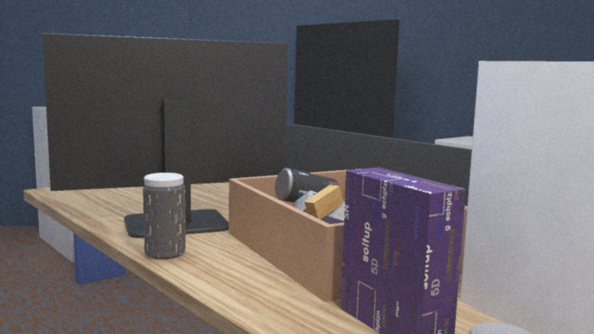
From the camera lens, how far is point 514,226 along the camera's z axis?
78.5cm

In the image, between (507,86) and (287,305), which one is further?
(287,305)

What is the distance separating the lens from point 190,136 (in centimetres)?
124.7

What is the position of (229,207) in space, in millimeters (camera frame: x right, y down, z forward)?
(-144, 86, 1201)

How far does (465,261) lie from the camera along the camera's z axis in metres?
0.87

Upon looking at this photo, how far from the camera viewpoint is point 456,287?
720mm

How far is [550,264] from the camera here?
73.8 cm

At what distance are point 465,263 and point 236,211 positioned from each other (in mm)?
492

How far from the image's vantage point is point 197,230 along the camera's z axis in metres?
1.21

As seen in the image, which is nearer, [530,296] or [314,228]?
[530,296]

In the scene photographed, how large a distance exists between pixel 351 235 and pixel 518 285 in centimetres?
24.1

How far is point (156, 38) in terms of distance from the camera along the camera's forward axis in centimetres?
118.7

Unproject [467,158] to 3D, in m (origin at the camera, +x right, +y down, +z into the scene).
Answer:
(0.414, -0.020, 1.371)

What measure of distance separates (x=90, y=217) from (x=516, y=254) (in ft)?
3.12

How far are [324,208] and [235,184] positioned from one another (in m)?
0.23

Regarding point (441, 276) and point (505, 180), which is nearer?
point (441, 276)

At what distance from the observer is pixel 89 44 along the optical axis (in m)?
1.14
